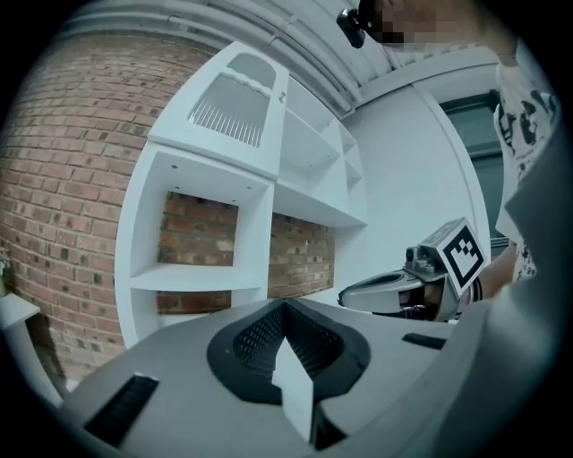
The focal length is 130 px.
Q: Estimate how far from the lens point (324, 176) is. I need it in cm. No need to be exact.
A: It's roughly 70 centimeters from the lens.
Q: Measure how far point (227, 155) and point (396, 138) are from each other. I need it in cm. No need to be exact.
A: Just about 142 centimeters.
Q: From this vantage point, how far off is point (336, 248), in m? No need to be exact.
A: Somewhere near 0.92 meters.
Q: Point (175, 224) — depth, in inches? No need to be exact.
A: About 16 inches from the camera.
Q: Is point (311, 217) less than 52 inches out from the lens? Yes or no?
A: yes
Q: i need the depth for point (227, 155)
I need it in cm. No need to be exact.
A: It's roughly 25 centimeters from the lens.
